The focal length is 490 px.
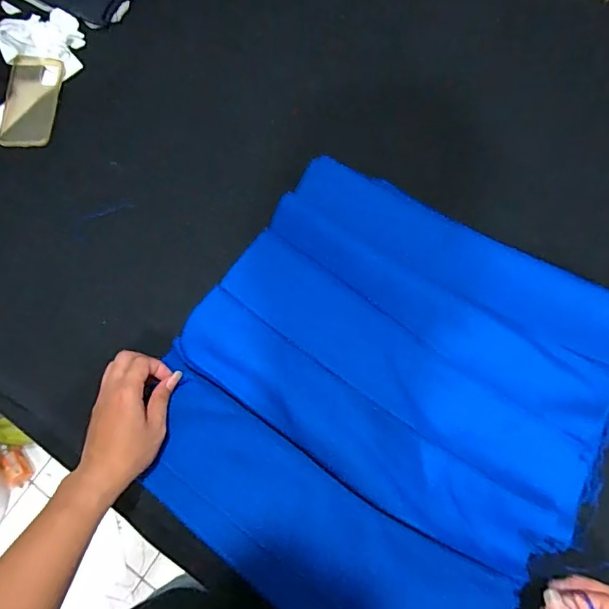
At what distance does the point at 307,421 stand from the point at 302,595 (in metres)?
0.171

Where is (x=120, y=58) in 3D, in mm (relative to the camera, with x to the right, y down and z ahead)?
(-316, -420, 789)

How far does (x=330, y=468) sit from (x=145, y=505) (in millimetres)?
214

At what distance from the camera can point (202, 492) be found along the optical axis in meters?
0.553

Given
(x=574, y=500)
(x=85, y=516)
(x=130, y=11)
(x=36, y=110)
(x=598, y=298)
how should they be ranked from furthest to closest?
1. (x=130, y=11)
2. (x=36, y=110)
3. (x=598, y=298)
4. (x=574, y=500)
5. (x=85, y=516)

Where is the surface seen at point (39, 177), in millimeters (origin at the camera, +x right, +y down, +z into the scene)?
(-416, -198, 722)

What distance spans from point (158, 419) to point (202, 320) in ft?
0.416

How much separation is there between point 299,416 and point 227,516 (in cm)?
13.3

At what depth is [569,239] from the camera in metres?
0.822

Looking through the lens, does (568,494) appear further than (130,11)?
No

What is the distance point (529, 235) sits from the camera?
85.2 centimetres

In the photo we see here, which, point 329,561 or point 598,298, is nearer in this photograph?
point 329,561

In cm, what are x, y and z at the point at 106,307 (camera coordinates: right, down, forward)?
(-33.7, 0.4, 80.4)

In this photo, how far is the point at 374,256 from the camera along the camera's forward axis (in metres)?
0.616

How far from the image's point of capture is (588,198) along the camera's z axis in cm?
81.4

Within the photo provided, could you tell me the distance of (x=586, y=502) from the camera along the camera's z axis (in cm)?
53.2

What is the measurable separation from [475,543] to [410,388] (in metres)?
0.157

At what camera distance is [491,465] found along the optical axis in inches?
20.76

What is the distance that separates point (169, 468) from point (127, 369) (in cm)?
12.2

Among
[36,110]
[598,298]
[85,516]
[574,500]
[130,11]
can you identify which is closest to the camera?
[85,516]

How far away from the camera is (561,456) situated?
20.89 inches

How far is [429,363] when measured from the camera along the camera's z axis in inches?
22.33
